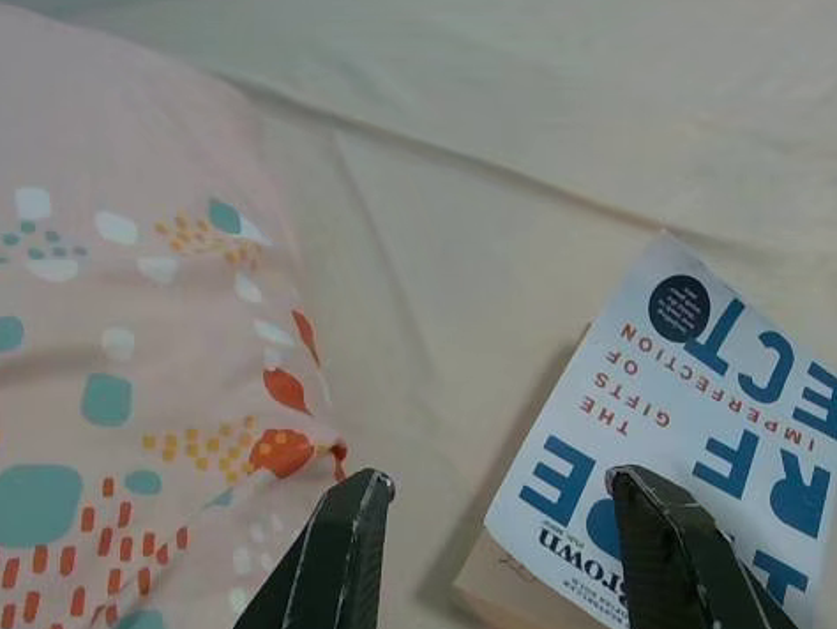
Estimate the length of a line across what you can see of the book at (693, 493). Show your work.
Physical size ≈ 14.5 cm
Edge pixels: (543, 409), (824, 566)
Size in the image = √((824 − 543)² + (566 − 409)²) = 322 px
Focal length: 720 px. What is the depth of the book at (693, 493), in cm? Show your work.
Depth = focal length × physical size ÷ size in the image = 720 × 14.5 ÷ 322 = 32.4 cm
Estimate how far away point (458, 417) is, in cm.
39.3
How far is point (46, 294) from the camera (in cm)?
27.5
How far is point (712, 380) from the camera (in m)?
0.364
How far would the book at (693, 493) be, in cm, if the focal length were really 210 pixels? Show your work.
Depth = focal length × physical size ÷ size in the image = 210 × 14.5 ÷ 322 = 9.5 cm
